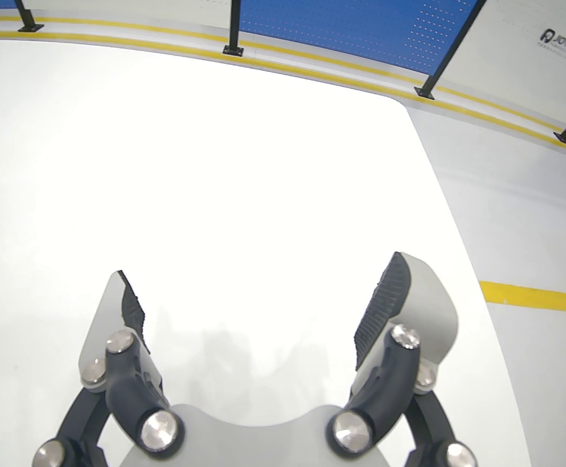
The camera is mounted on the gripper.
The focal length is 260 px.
From the viewpoint of this shot, is the spot at pixel column 125, row 304 under 20 centimetres away? Answer yes or no.
yes
What depth does the camera see the spot at pixel column 121, row 5 at? Give it in cm. Round it. Don't use digits.
one hundred fifty-nine centimetres
Camera distance of the spot at pixel column 327, row 284? Give it in cm. Round it. Don't use digits.
twenty-two centimetres
How much extra distance from the camera does the spot at pixel column 276, row 45 have compared with the spot at pixel column 336, row 283? Give it in cm. Round it. Don't use digits.
one hundred sixty-three centimetres
Report the depth value at the spot at pixel column 58, row 1. Give it in cm. Round it. Don't use digits.
one hundred fifty-one centimetres
